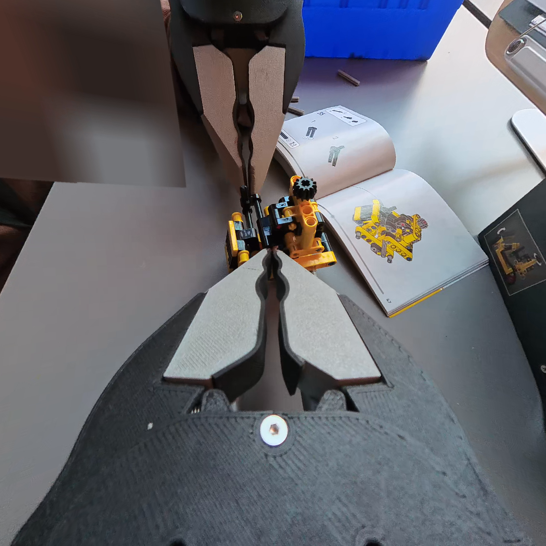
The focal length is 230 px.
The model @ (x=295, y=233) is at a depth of 15 centimetres.
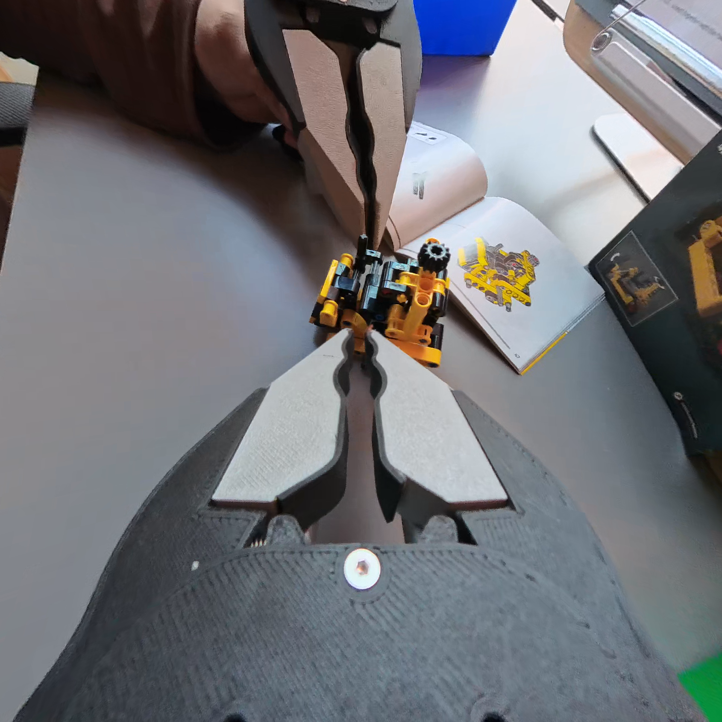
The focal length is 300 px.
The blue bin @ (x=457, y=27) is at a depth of 32 centimetres.
